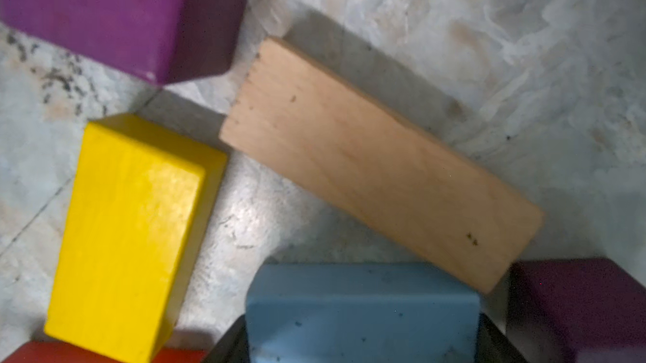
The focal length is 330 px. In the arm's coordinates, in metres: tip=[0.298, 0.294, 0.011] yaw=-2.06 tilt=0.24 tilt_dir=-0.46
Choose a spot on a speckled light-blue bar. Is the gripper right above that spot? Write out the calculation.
Speckled light-blue bar: at (361, 307)
Spot straight below the gripper: (356, 332)
Offset right in the picture ≈ 0.002 m
Offset up in the picture ≈ 0.016 m
Picture right, in the arm's axes = (cos(yaw), sin(yaw)) = (cos(-2.06), sin(-2.06)) = (-0.470, -0.883)
Picture up, in the arm's axes = (-sin(yaw), cos(yaw)) = (0.883, -0.470)
Move = offset right × picture right + offset up × picture up = 0.002 × (-0.470, -0.883) + 0.016 × (0.883, -0.470) = (0.013, -0.009) m
Goal = tip + move = (0.298, 0.294) + (0.013, -0.009) = (0.311, 0.285) m
Length of the move = √(0.013² + (-0.009)²) = 0.016 m
Lined up (within 0.02 m)? 0.016 < 0.02, so yes
